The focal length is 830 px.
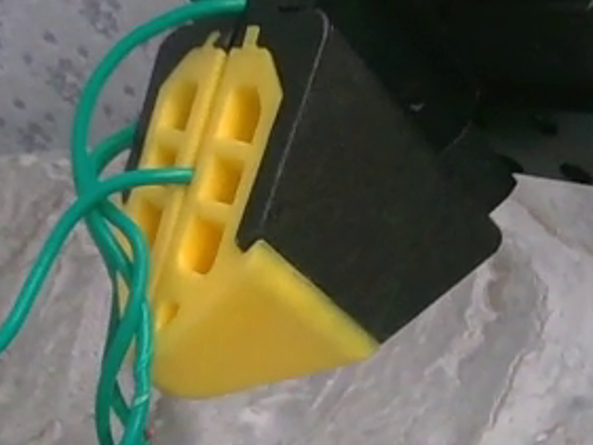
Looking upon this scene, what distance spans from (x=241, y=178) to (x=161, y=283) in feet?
0.088

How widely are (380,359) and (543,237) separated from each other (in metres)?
0.142

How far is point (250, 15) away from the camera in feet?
0.477

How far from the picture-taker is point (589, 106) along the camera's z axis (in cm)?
14.3

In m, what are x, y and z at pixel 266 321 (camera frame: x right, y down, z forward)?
(-0.005, 0.017, 0.138)

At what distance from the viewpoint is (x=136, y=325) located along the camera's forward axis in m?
0.148

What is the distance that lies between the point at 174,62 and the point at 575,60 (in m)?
0.073

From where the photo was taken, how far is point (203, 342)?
0.142 meters

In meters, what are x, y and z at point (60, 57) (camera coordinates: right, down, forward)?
(-0.218, -0.152, 0.749)

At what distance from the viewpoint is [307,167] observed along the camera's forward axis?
13.1 centimetres

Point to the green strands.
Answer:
(127, 437)

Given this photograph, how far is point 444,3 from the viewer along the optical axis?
5.68 inches

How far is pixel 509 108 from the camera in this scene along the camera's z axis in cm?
15.4

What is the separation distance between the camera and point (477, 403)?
0.472 m

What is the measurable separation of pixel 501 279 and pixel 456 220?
398 mm

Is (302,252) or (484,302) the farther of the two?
(484,302)

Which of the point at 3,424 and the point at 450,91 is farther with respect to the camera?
the point at 3,424

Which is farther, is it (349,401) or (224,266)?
(349,401)
